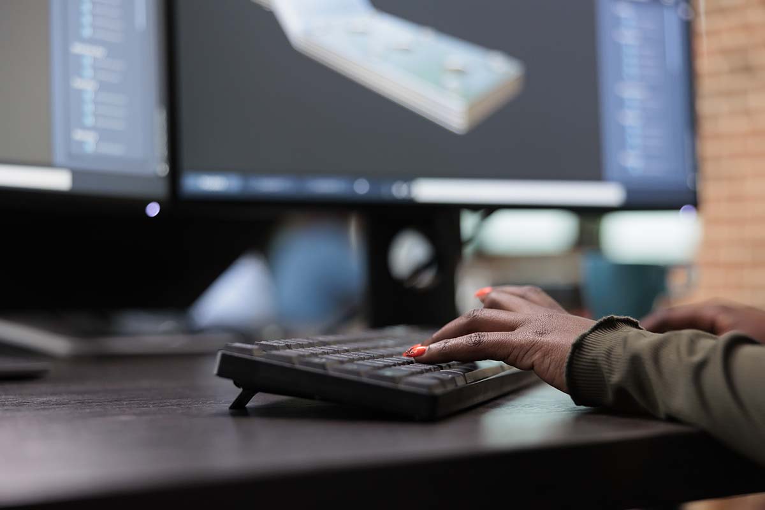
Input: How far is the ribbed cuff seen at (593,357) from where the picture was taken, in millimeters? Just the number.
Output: 797
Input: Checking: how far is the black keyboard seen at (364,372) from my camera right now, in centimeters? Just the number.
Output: 74.7
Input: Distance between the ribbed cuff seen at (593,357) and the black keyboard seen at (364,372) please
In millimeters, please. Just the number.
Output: 170
